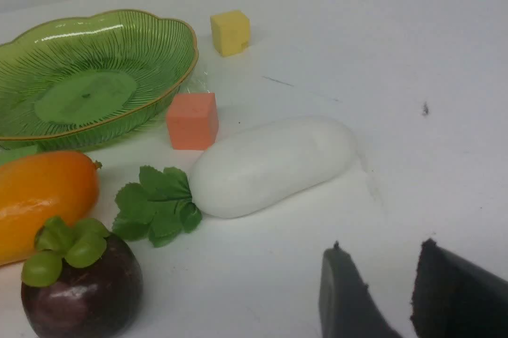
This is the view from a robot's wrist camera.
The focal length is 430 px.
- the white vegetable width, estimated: 55 mm
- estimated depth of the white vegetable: 290 mm
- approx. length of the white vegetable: 125 mm
